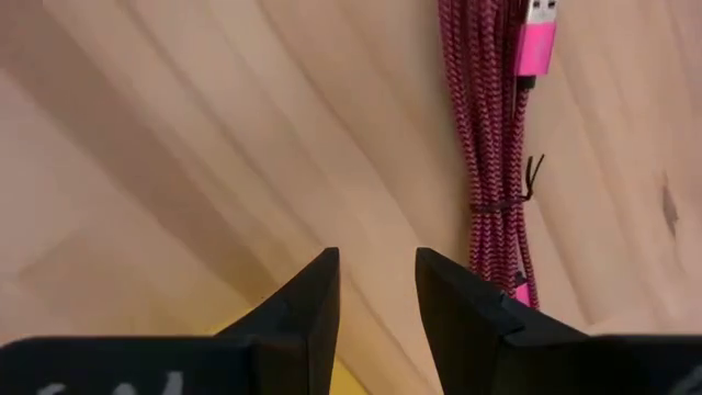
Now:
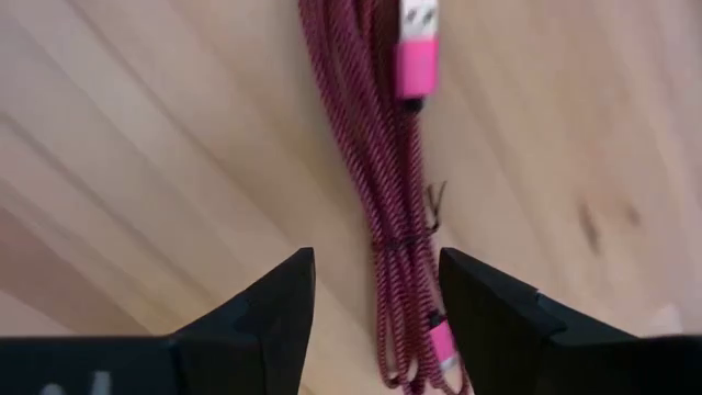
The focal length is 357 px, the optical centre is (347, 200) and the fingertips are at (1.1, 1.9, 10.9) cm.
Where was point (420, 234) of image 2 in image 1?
[515, 200]
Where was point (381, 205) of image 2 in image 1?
[483, 172]
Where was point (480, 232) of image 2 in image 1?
[568, 204]
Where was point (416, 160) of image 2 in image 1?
[520, 134]
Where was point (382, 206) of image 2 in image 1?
[484, 173]
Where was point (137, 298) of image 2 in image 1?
[264, 242]
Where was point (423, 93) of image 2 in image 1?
[537, 74]
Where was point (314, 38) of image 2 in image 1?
[446, 22]
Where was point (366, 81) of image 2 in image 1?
[489, 60]
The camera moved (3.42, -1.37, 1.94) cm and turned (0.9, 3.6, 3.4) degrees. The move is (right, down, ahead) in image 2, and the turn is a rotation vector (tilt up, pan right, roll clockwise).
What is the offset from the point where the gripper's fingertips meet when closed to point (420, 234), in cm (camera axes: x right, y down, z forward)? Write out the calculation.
In image 1: (515, 200)
Lens distortion: small
Corrected for the turn = (515, 200) rotated by (-0.9, -3.6, -3.4) degrees = (488, 196)
Disparity in x = 488 - 420 = 68 px
Pixels from centre = 488 - 347 = 141 px
Depth = (focal length * move right - pixels from centre * move ahead) / disparity = (357 * 3.42 - 141 * 1.94) / 68 = (1220.94 - 273.54) / 68 = 947.4 / 68 = 13.9 cm
Right of the camera = (x - centre x) * depth / focal length = (420 - 347) * 13.9 / 357 = 2.8 cm
Down from the camera = (y - centre y) * depth / focal length = (234 - 200) * 13.9 / 357 = 1.3 cm
From the fingertips = (right, down, depth) - fingertips = (2.8, 1.3, 13.9) - (1.1, 1.9, 10.9) = (1.7, -0.6, 3.0) cm
Between the fingers? no
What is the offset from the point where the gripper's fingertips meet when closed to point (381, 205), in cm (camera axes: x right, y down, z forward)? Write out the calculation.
In image 1: (483, 172)
Lens distortion: small
Corrected for the turn = (483, 172) rotated by (-0.9, -3.6, -3.4) degrees = (456, 171)
Disparity in x = 456 - 381 = 75 px
Pixels from centre = 456 - 347 = 109 px
Depth = (focal length * move right - pixels from centre * move ahead) / disparity = (357 * 3.42 - 109 * 1.94) / 75 = (1220.94 - 211.46) / 75 = 1009.48 / 75 = 13.5 cm
Right of the camera = (x - centre x) * depth / focal length = (381 - 347) * 13.5 / 357 = 1.3 cm
Down from the camera = (y - centre y) * depth / focal length = (205 - 200) * 13.5 / 357 = 0.2 cm
From the fingertips = (right, down, depth) - fingertips = (1.3, 0.2, 13.5) - (1.1, 1.9, 10.9) = (0.2, -1.7, 2.6) cm
Between the fingers? no
